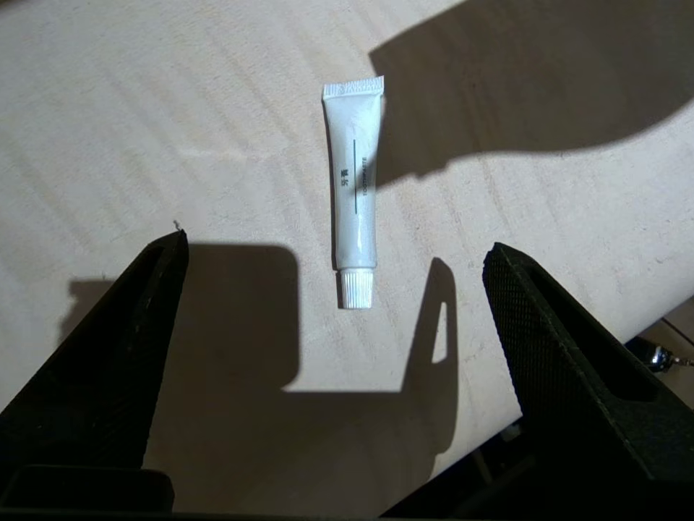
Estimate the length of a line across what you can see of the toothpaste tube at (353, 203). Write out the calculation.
Actual span ≈ 7.1 cm
Opposite edges: (353, 81), (353, 308)
Span in the image = 308 − 81 = 227 px
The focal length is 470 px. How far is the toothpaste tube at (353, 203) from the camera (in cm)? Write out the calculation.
Distance from the camera = focal length × actual span / span in the image = 470 × 7.1 / 227 = 14.7 cm
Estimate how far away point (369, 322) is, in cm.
14.7
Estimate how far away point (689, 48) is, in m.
0.169
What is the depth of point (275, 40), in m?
0.144
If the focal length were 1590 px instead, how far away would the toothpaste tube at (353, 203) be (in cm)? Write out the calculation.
Distance from the camera = focal length × actual span / span in the image = 1590 × 7.1 / 227 = 49.7 cm
